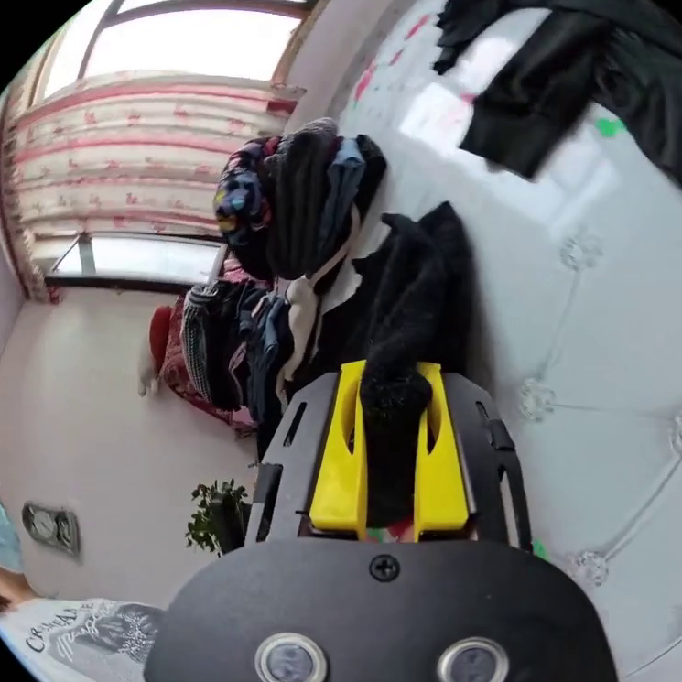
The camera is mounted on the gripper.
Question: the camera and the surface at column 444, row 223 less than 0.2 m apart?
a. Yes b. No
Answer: b. No

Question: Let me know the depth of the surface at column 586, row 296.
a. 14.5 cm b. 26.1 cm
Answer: a. 14.5 cm

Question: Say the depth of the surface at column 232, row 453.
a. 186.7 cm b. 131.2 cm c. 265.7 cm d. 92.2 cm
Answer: a. 186.7 cm

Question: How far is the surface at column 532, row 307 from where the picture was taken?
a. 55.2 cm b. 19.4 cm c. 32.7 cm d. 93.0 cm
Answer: b. 19.4 cm

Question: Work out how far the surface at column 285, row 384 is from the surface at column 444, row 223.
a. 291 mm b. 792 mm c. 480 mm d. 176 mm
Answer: b. 792 mm

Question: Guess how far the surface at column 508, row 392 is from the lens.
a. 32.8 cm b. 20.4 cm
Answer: b. 20.4 cm

